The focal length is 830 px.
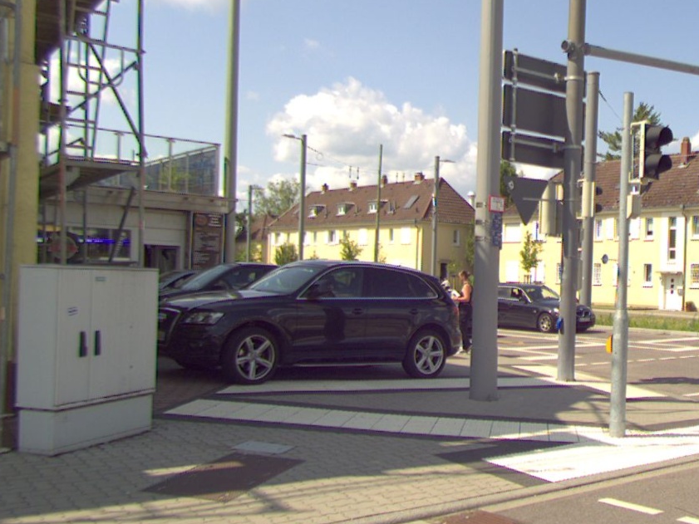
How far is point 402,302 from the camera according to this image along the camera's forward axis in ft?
39.7

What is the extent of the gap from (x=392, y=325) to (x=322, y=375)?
3.99 feet

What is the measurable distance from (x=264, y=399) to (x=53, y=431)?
10.1 feet

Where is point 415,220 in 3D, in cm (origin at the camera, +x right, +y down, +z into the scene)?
(577, -341, 7088)

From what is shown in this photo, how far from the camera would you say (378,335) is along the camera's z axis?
11830mm

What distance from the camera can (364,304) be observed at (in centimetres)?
1168

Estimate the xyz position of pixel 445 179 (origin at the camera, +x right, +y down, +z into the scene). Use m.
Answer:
(8.83, -7.23, 74.78)

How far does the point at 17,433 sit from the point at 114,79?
427 cm

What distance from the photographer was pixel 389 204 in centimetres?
7623

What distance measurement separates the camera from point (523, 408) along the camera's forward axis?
9.59 metres

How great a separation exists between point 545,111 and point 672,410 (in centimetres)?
537

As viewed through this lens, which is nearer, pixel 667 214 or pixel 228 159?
pixel 228 159

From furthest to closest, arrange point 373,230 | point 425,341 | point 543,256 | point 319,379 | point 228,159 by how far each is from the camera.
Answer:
point 373,230 > point 543,256 > point 228,159 > point 425,341 > point 319,379

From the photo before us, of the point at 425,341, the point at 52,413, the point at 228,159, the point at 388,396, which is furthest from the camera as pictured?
the point at 228,159

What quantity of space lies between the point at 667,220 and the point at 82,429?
47708 millimetres

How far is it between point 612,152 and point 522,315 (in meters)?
48.4

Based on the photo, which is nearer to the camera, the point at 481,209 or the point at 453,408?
the point at 453,408

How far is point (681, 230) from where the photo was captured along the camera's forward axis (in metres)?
48.2

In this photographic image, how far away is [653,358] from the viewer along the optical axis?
650 inches

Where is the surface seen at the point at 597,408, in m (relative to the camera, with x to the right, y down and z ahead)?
(3.04, 1.74, 9.79)

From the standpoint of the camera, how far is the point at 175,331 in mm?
10866

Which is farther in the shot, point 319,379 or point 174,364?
point 174,364

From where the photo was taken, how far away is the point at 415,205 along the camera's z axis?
241 feet
